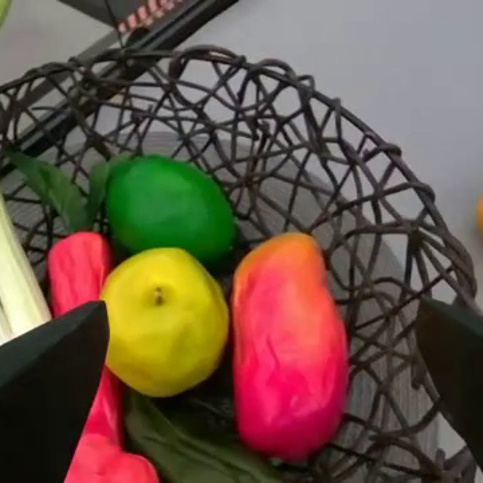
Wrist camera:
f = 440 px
[request] If the fruit @ 161,295 were knocked directly away from the red carrot-shaped vegetable @ 78,256, would it slide toward the left or right edge of the picture?
[reply] right
[request] If the robot exchanged the positions of the red carrot-shaped vegetable @ 78,256 and the fruit @ 161,295, would the fruit @ 161,295 appear on the left or right of the red carrot-shaped vegetable @ 78,256?
[reply] left
